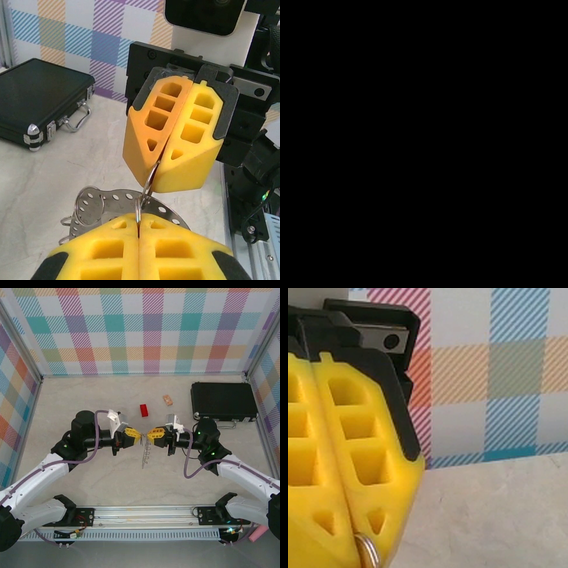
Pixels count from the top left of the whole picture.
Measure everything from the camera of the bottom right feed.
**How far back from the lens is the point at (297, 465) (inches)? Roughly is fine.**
5 inches

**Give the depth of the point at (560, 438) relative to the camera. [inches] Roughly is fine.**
34 inches

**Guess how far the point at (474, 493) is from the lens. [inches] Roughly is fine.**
27 inches

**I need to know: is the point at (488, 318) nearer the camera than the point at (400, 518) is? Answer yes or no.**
No

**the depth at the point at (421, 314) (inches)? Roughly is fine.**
28 inches

